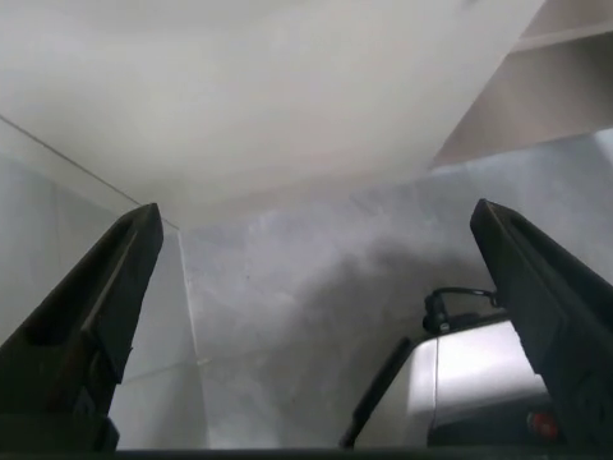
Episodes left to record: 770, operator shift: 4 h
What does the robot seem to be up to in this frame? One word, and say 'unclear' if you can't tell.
Unclear

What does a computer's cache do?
It keeps recently or often used data close by so it can be accessed faster.

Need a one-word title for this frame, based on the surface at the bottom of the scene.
Floor

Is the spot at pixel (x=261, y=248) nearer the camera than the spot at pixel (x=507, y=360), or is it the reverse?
The spot at pixel (x=507, y=360).

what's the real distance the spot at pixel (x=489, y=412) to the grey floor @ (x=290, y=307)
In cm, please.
35.4cm.

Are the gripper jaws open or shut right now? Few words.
Open, jaws spread apart

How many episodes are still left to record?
There are 770 episodes left to record.

